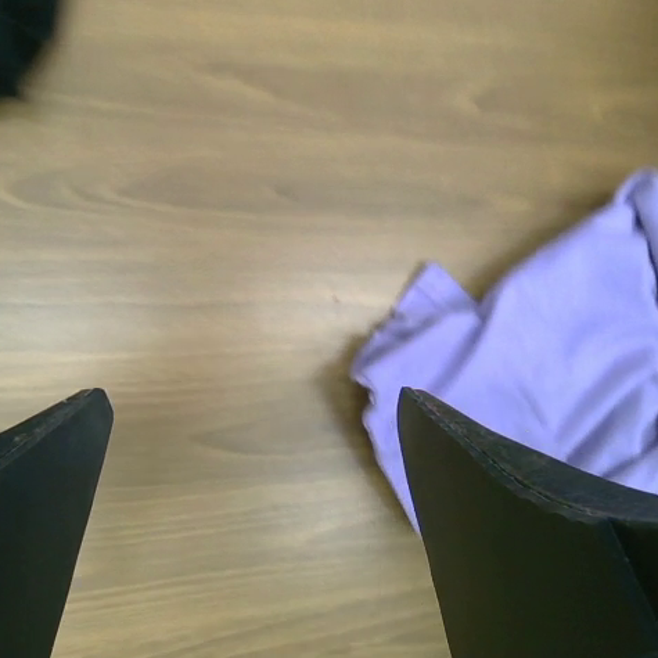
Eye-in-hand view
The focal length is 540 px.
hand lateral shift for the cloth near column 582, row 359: Right 20 cm.
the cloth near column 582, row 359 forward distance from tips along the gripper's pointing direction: 13 cm.
